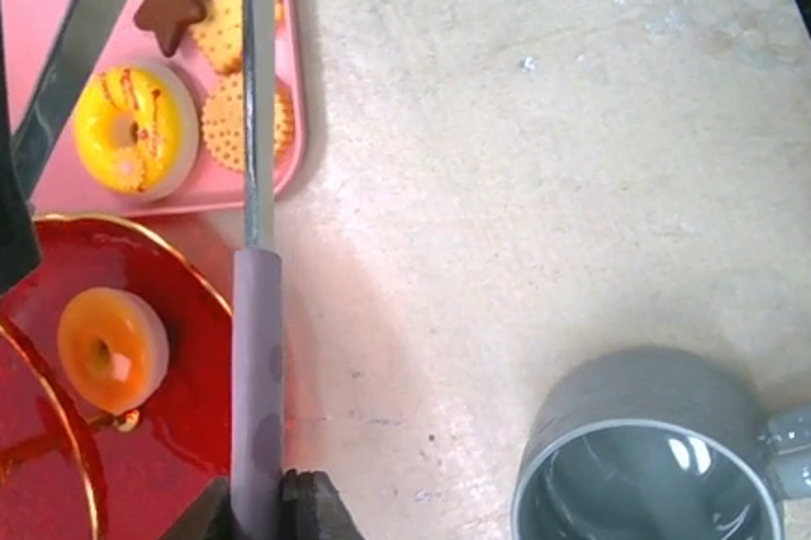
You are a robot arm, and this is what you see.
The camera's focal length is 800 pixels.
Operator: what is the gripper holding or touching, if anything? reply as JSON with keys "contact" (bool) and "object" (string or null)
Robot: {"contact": true, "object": "utensil with a light purple handle and metal shaft"}
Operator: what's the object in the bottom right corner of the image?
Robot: a grey mug
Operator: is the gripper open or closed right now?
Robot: It looks closed around a handle at the bottom of the view.
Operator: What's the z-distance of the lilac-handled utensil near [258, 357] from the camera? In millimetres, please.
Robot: ~134 mm
